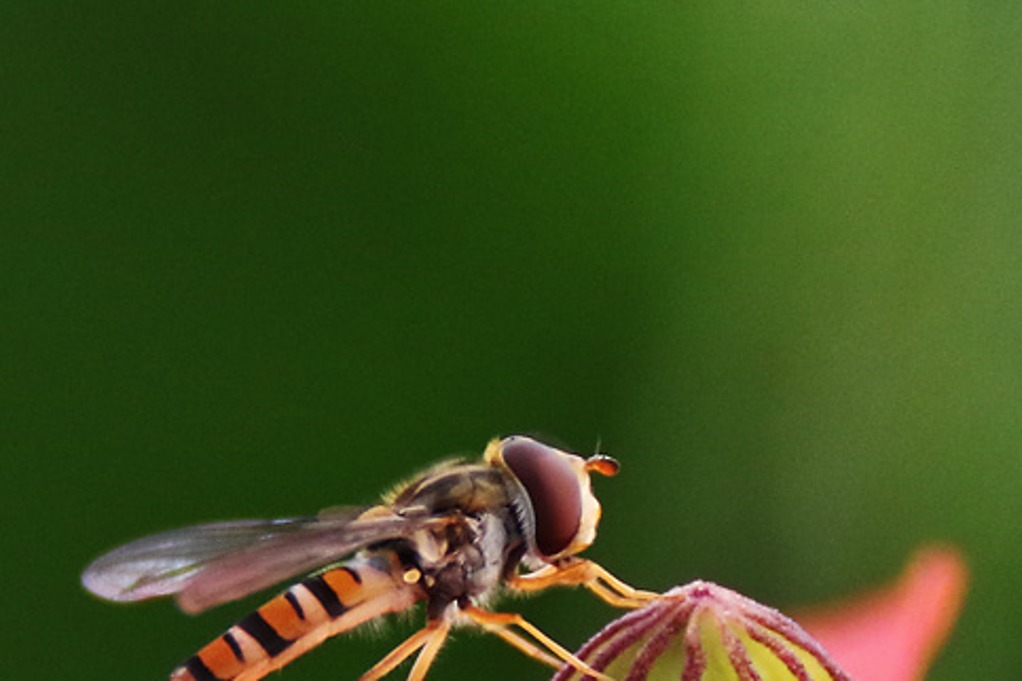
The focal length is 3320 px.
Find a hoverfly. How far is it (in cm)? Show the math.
Pixel: (377, 580)
Edge pixels: (94, 593), (597, 525)
Apparent span = √((597 - 94)² + (593 - 525)²) = 508 px
Physical span ≈ 1.1 cm
Distance from the camera = focal length × physical span / apparent span = 3320 × 1.1 / 508 = 7.2 cm
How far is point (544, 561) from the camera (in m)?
0.07
